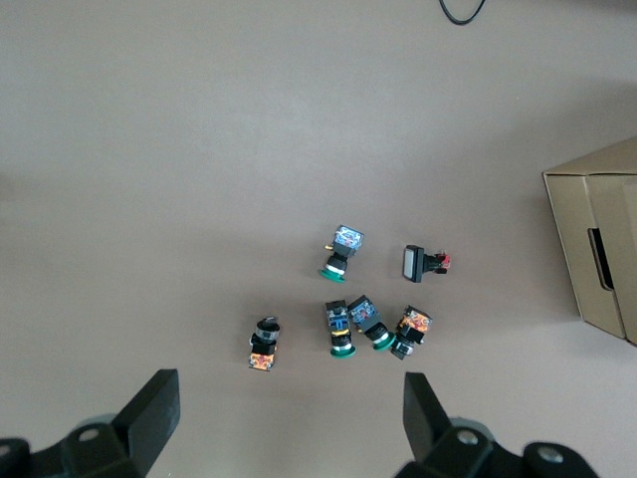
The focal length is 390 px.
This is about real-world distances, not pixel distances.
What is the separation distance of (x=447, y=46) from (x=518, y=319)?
418 millimetres

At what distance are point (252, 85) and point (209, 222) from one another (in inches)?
7.92

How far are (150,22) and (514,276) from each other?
632mm

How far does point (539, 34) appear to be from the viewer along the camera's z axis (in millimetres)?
532

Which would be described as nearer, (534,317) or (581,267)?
(581,267)

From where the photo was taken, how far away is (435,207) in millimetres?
564

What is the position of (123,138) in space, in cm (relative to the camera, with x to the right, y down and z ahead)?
(-27.5, -14.2, 53.4)

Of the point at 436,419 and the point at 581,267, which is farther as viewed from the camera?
the point at 581,267

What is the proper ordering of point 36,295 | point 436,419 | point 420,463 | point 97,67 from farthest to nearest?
point 36,295 → point 97,67 → point 436,419 → point 420,463

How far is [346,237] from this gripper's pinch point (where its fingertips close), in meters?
0.387

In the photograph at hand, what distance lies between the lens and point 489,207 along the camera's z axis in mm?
566

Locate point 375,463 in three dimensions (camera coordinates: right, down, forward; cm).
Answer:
(8.9, 36.3, 62.3)

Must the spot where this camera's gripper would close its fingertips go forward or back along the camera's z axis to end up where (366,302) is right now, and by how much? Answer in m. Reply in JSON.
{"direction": "forward", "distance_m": 0.395}

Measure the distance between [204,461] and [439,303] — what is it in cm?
45.0

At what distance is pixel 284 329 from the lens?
1.915 feet

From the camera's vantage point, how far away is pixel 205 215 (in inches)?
21.80

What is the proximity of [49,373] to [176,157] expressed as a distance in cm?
38.6

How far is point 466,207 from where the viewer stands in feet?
1.854

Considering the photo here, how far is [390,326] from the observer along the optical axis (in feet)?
1.931

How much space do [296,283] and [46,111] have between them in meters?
0.421

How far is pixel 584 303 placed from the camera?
57.0cm

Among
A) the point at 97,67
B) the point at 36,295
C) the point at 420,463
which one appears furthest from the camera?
the point at 36,295

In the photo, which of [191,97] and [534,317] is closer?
[191,97]

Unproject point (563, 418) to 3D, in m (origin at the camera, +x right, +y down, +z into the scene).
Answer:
(0.397, 0.291, 0.623)

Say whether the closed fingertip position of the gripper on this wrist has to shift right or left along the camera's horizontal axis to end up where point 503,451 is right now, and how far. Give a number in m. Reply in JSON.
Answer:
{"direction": "right", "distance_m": 0.062}

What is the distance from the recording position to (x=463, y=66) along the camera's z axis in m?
0.535

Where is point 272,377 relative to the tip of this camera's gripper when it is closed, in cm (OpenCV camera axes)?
(-6.5, 15.3, 43.2)
